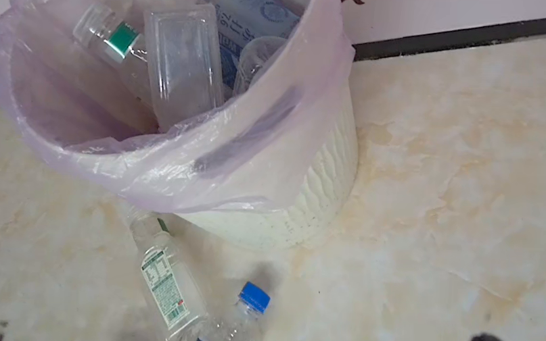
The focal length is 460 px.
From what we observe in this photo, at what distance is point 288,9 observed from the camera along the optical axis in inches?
18.00

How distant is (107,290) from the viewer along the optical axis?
58.4 centimetres

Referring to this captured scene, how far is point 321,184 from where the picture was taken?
43.4 cm

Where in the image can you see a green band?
[118,42]

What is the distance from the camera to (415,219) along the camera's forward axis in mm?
506

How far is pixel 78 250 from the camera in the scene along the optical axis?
2.027ft

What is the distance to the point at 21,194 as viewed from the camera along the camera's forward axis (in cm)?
68.5

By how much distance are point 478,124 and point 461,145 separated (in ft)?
0.099

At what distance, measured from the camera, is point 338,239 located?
1.712 ft

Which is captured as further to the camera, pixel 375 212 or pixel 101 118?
pixel 375 212

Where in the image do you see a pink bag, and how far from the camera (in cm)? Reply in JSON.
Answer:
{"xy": [244, 155], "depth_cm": 28.8}

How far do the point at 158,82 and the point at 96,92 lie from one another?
0.112 metres

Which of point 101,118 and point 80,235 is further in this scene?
point 80,235

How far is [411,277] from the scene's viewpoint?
1.601 feet

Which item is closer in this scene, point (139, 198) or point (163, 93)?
point (139, 198)

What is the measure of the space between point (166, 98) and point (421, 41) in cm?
38.2

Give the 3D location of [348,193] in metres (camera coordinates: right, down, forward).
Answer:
(0.083, 0.021, 0.529)

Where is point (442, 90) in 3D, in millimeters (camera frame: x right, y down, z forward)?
(198, -93, 547)

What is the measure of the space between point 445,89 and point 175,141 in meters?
0.395
